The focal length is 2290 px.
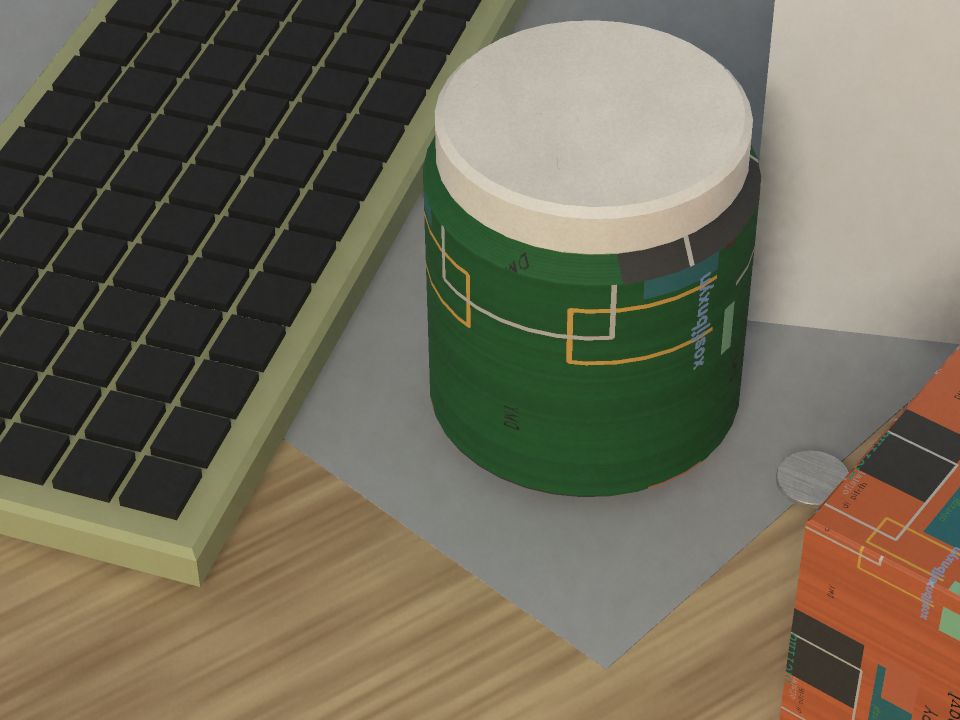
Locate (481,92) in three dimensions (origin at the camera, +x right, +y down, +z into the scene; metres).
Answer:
(0.000, -0.067, 0.572)

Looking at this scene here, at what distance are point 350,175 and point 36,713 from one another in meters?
0.198

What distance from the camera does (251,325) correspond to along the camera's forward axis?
2.080ft

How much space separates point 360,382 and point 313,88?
0.115 m

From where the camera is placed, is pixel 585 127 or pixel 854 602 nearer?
pixel 854 602

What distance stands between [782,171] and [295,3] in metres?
0.203

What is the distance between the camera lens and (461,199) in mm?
558

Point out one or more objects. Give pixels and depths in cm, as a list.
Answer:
- jar (589, 256): 55.0 cm

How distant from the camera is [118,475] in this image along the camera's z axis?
23.37 inches

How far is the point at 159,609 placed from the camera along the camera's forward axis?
0.584 m

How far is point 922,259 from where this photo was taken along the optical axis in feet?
2.074

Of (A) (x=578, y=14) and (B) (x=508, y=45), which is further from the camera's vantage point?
(A) (x=578, y=14)

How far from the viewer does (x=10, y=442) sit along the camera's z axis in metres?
0.602

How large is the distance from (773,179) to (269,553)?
16.9cm

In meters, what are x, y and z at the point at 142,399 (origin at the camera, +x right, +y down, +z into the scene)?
(-0.090, 0.011, 0.614)

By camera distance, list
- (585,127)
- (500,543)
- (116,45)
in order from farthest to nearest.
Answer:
(116,45)
(500,543)
(585,127)

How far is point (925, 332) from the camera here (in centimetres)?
65.0

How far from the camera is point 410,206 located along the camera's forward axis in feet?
2.264
